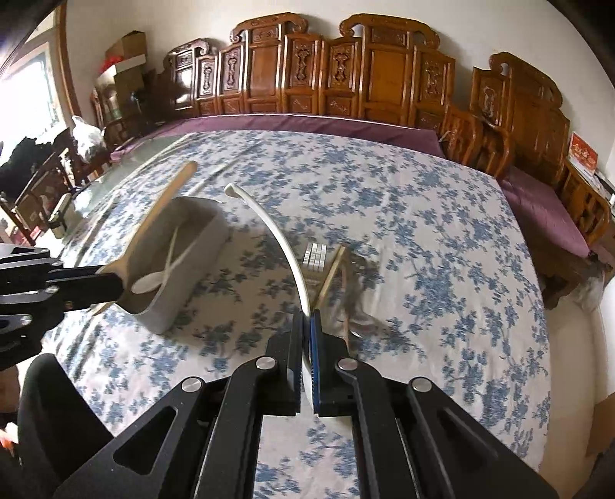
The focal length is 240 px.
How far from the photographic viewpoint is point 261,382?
2.78 inches

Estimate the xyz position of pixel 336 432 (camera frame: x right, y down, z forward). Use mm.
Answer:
(29, 168, 184)

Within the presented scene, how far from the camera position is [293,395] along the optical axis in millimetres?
69

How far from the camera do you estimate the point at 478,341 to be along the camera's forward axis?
0.228 m

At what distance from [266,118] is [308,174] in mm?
884

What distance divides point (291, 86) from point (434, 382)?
4.674ft

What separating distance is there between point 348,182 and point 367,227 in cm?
13.3

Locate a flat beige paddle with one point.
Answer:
(145, 225)

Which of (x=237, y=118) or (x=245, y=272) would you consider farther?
(x=237, y=118)

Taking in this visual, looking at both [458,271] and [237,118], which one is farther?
[237,118]

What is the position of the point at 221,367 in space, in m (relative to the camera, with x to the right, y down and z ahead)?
(-0.093, 0.119, 0.230)

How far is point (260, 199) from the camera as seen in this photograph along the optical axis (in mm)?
419

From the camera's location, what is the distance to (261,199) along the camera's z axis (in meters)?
0.419

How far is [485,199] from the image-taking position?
421 mm

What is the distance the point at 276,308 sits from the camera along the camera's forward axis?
277 millimetres

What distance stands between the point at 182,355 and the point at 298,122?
1119 mm

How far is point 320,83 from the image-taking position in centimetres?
101.8

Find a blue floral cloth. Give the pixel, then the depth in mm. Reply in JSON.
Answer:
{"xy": [423, 238], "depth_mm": 343}

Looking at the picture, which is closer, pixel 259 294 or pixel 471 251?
pixel 259 294
